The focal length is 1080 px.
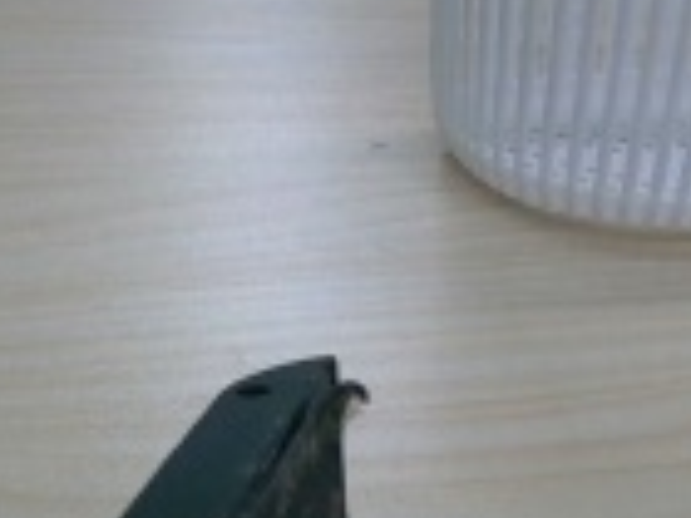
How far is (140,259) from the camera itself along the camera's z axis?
0.26m

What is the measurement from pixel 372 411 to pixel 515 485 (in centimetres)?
3.3

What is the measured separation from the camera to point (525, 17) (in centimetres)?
25.4

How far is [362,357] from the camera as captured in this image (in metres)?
0.22

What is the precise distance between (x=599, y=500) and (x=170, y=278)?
112 millimetres

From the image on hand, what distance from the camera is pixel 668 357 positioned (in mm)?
223

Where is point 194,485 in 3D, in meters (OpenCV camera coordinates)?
(-0.011, 0.016, 0.079)

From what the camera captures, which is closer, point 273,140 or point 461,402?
point 461,402

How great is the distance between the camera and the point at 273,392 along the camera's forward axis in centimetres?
9.5

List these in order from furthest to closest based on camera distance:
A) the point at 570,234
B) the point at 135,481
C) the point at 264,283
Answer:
the point at 570,234 > the point at 264,283 > the point at 135,481

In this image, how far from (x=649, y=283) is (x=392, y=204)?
2.79 inches

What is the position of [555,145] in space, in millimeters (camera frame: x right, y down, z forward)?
(52, -28, 263)

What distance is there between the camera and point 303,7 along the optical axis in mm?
424

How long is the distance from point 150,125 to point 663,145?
5.82 inches

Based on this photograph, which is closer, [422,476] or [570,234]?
[422,476]

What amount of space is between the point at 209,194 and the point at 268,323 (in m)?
0.06

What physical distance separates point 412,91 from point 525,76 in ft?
0.32

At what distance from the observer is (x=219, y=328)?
23.0 cm

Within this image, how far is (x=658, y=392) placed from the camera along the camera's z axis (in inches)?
8.30

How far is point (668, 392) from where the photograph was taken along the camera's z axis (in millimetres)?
211

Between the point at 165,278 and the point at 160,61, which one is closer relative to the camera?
the point at 165,278

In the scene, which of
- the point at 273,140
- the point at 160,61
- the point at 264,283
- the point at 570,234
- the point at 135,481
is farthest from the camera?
the point at 160,61

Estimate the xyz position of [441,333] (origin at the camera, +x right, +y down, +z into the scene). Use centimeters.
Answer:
(2.1, 1.6, 23.0)
